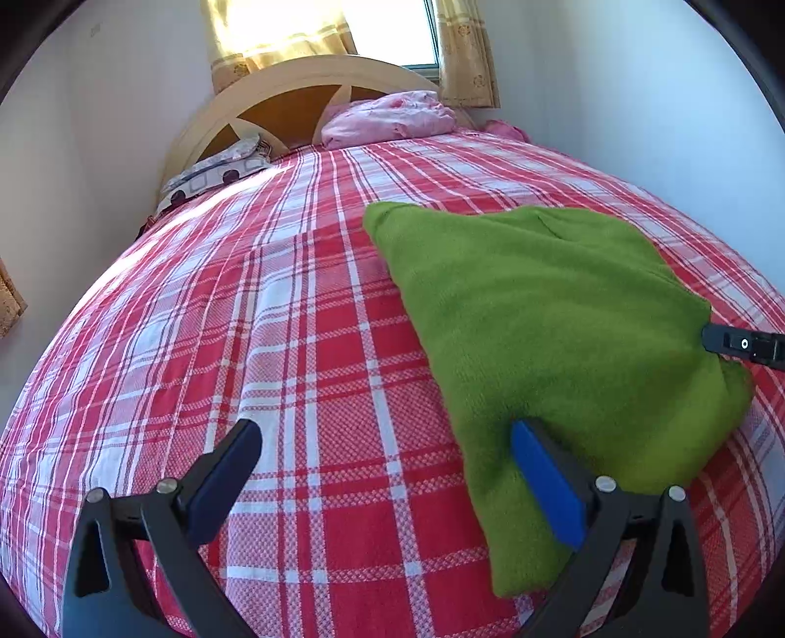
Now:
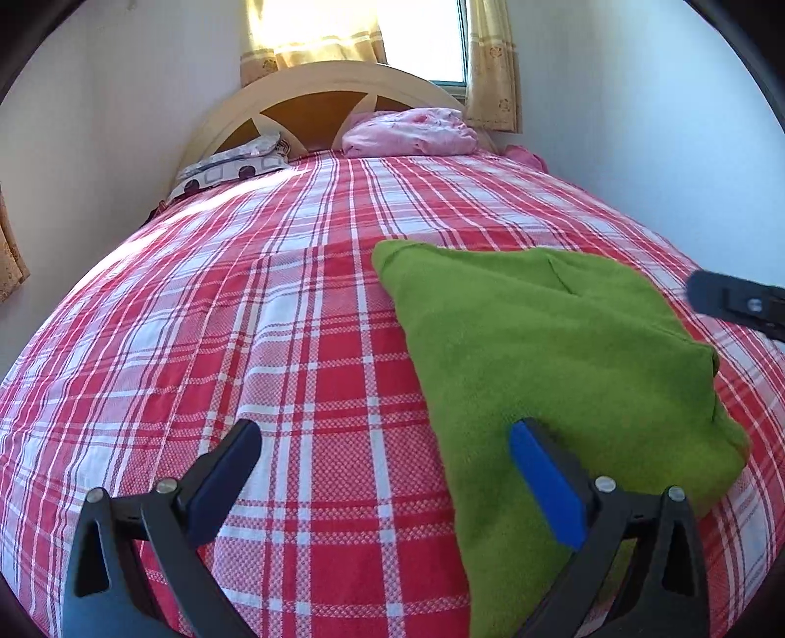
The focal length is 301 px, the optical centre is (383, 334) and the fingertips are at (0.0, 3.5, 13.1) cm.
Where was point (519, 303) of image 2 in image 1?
[510, 254]
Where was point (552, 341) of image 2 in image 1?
[547, 288]
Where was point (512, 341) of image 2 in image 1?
[506, 290]
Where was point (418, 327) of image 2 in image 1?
[413, 284]
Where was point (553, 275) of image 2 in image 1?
[544, 228]
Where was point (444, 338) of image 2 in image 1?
[440, 292]
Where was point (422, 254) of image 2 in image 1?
[412, 213]
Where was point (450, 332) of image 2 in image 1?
[444, 285]
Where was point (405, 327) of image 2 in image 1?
[400, 287]
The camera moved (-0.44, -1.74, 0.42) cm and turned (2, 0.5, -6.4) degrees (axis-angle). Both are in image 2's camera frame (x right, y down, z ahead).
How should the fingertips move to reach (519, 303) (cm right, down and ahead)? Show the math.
In image 1: (510, 254)
Lens distortion: too large to triangulate
Depth by eye ≈ 17.4 cm
Right of the camera ≈ 8.5 cm
Down from the camera ≈ -2.0 cm
Offset = (right, down, depth) - fingertips = (8.5, -2.0, 17.4) - (0.0, 3.5, 13.1) = (8.5, -5.5, 4.3) cm
Between the fingers? no
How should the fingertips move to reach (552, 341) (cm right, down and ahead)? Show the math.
In image 1: (547, 288)
Lens distortion: too large to triangulate
Depth by eye ≈ 14.3 cm
Right of the camera ≈ 9.1 cm
Down from the camera ≈ 0.3 cm
Offset = (right, down, depth) - fingertips = (9.1, 0.3, 14.3) - (0.0, 3.5, 13.1) = (9.1, -3.2, 1.2) cm
Between the fingers? no
